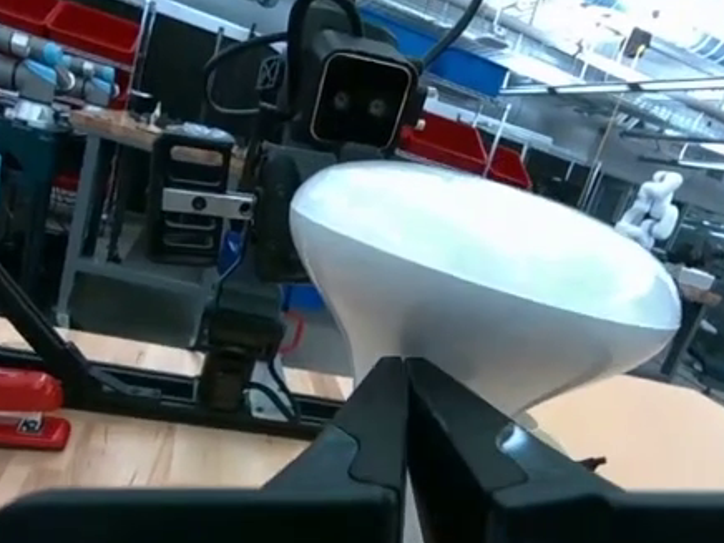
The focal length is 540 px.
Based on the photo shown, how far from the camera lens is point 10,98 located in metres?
1.799

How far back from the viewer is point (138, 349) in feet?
2.058

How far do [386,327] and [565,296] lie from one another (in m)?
0.036

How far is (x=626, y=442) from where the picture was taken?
32.12 inches

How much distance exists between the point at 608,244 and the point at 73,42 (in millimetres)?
3490

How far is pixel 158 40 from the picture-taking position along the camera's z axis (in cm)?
319.0

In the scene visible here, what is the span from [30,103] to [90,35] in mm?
1432

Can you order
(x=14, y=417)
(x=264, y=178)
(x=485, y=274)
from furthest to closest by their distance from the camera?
(x=14, y=417), (x=264, y=178), (x=485, y=274)

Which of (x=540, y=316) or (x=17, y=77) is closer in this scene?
(x=540, y=316)

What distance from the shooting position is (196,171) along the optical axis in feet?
0.895

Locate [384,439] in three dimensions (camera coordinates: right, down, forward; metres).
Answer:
(0.003, 0.022, 0.071)

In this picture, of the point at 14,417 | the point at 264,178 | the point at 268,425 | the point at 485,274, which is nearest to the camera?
the point at 485,274

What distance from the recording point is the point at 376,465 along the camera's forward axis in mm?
64

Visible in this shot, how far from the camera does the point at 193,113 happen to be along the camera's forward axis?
3.322 meters

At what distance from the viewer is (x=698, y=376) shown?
10.892 feet

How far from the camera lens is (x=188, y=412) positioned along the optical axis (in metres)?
0.519

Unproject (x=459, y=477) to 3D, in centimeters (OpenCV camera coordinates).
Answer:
(1.2, 2.6, 6.9)

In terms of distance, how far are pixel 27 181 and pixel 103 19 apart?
5.508 ft

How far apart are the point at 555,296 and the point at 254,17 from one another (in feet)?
13.775

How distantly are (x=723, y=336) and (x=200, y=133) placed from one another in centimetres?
395.6

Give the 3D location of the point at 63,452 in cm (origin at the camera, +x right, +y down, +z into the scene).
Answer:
(-24.4, 14.8, 43.1)

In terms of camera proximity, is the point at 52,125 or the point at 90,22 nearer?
the point at 52,125

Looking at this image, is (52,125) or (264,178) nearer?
(264,178)
